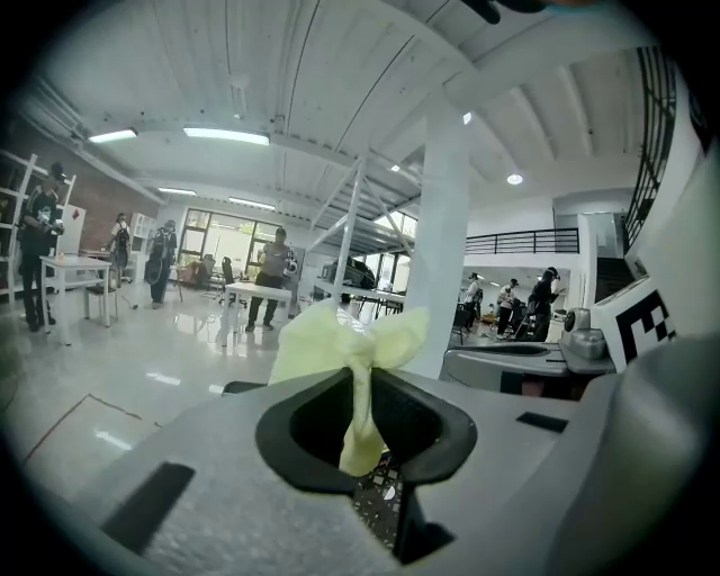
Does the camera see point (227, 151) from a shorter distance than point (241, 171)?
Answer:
Yes.
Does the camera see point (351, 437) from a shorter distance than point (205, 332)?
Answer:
Yes.
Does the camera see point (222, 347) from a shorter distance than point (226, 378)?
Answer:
No.
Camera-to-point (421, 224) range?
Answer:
3.3ft.
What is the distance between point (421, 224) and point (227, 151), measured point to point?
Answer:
11.4ft.
